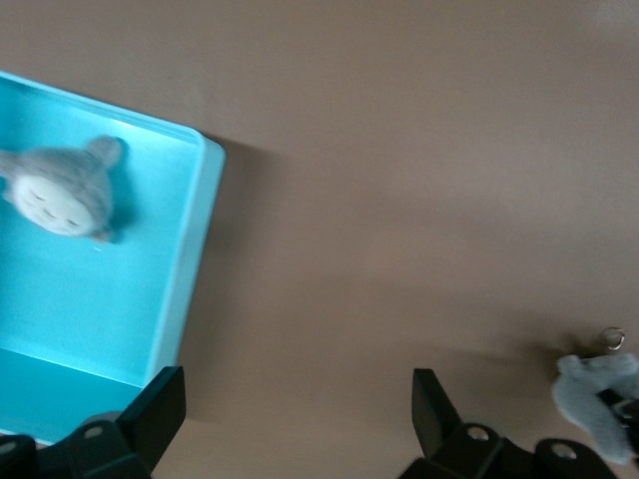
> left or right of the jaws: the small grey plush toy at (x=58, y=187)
To reach the small grey plush toy at (x=58, y=187), the hand has to go left.
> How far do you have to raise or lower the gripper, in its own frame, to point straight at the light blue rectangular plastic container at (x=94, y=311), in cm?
In the gripper's frame, the vertical correction needed to align with the light blue rectangular plastic container at (x=94, y=311) is 4.1 centimetres down.
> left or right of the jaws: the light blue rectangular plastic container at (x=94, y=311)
To reach the light blue rectangular plastic container at (x=94, y=311), the hand has to go left.
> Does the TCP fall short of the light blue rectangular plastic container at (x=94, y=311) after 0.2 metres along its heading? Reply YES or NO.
YES
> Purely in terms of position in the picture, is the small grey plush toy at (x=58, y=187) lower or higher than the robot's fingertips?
The small grey plush toy at (x=58, y=187) is higher in the picture.
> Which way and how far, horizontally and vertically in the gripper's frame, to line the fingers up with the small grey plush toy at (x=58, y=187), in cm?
In the gripper's frame, pointing the fingers straight at the small grey plush toy at (x=58, y=187) calls for a shift of 22.6 centimetres left and 9.7 centimetres up.
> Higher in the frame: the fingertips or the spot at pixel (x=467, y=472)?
In the frame, the fingertips appear higher than the spot at pixel (x=467, y=472).
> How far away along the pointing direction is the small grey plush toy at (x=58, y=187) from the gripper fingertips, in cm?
Depth-wise, along the approach, the small grey plush toy at (x=58, y=187) lies in front of the fingers by 18.8 centimetres.
